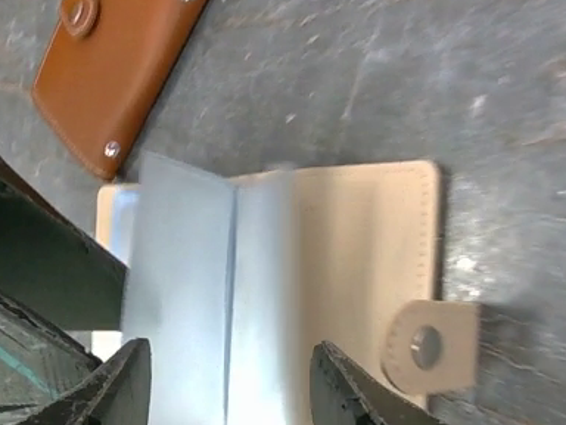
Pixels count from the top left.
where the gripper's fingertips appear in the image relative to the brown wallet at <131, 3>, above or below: below
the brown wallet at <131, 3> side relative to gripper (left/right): left
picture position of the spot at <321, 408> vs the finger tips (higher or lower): lower
